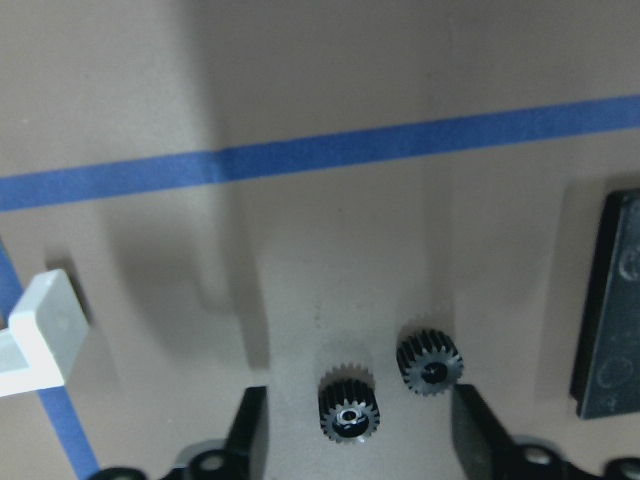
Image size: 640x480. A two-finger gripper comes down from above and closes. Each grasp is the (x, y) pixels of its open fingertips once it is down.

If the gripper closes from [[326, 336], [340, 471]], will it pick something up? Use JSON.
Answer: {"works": true}

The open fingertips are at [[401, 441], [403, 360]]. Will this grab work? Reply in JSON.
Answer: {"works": false, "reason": "misses"}

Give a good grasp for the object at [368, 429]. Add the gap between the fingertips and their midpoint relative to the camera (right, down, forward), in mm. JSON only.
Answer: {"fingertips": [[323, 448], [375, 365]], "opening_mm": 43, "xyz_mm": [10, 62, 173]}

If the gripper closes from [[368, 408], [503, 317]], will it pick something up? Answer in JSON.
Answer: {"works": false, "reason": "blocked"}

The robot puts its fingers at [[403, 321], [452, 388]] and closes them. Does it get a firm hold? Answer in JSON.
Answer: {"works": true}

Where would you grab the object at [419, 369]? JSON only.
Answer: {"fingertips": [[369, 362], [487, 352]]}

